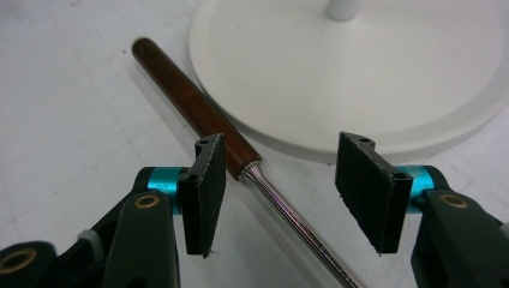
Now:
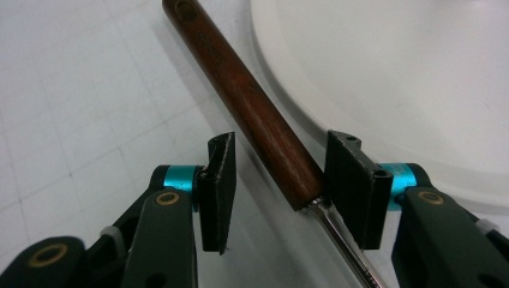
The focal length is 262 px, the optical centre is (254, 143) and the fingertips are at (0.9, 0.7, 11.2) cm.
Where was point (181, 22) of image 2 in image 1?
[146, 60]
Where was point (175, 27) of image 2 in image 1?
[142, 65]
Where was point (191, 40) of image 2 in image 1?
[153, 71]
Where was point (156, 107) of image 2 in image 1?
[124, 131]
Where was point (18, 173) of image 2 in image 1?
[12, 199]
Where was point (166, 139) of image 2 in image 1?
[132, 153]
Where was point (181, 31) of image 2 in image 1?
[146, 67]
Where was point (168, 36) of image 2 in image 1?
[138, 75]
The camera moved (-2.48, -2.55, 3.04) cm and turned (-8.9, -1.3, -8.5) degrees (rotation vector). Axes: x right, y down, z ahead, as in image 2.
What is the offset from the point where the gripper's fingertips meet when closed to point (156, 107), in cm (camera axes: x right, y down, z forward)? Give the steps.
Same point in image 1: (124, 131)
Lens distortion: small
With the camera's turn undone = (124, 131) rotated by (8.9, 1.3, 8.5) degrees = (134, 71)
Disparity in y = 71 - 107 = -36 px
Pixels from centre = 71 - 143 = -72 px
Depth = (focal length * move down - pixels from centre * move ahead) / disparity = (262 * (-2.55) - (-72) * 3.04) / (-36) = (-668.1 - (-218.88)) / (-36) = -449.22 / (-36) = 12.5 cm
Right of the camera = (x - centre x) * depth / focal length = (156 - 254) * 12.5 / 262 = -4.7 cm
Down from the camera = (y - centre y) * depth / focal length = (107 - 143) * 12.5 / 262 = -1.7 cm
From the fingertips = (right, down, depth) - fingertips = (-4.7, -1.7, 12.5) - (0.9, 0.7, 11.2) = (-5.6, -2.4, 1.3) cm
Between the fingers? no
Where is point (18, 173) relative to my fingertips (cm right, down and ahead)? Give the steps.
Same point in image 1: (12, 199)
Lens distortion: small
With the camera's turn undone = (12, 199) rotated by (8.9, 1.3, 8.5) degrees = (23, 122)
Disparity in y = 122 - 173 = -51 px
Pixels from centre = 122 - 143 = -21 px
Depth = (focal length * move down - pixels from centre * move ahead) / disparity = (262 * (-2.55) - (-21) * 3.04) / (-51) = (-668.1 - (-63.84)) / (-51) = -604.26 / (-51) = 11.8 cm
Right of the camera = (x - centre x) * depth / focal length = (18 - 254) * 11.8 / 262 = -10.6 cm
Down from the camera = (y - centre y) * depth / focal length = (173 - 143) * 11.8 / 262 = 1.4 cm
From the fingertips = (right, down, depth) - fingertips = (-10.6, 1.4, 11.8) - (0.9, 0.7, 11.2) = (-11.5, 0.7, 0.6) cm
Between the fingers? no
